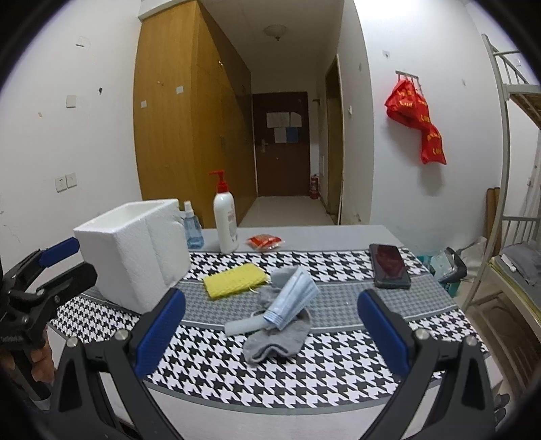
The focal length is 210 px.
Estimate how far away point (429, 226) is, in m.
1.303
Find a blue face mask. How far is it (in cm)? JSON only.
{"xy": [292, 298], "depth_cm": 26.7}
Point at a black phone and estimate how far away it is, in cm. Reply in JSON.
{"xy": [389, 266], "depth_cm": 38.0}
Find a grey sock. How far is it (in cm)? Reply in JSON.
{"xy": [281, 338], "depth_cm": 25.2}
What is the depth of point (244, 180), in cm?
306.6
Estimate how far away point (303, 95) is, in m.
3.233
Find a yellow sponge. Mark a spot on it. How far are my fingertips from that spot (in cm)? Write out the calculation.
Where the fingertips would meet: at (272, 287), depth ≈ 12.9 cm
Yellow sponge: at (235, 280), depth ≈ 37.2 cm
Ahead = object depth − fingertip depth = 37.2 − 12.9 = 24.3 cm
Right of the fingertips ≈ -6.7 cm
Down from the fingertips ≈ 5.6 cm
Straight-line distance = √(ahead² + right² + down²) = √(24.3² + (-6.7)² + 5.6²) = 25.8 cm
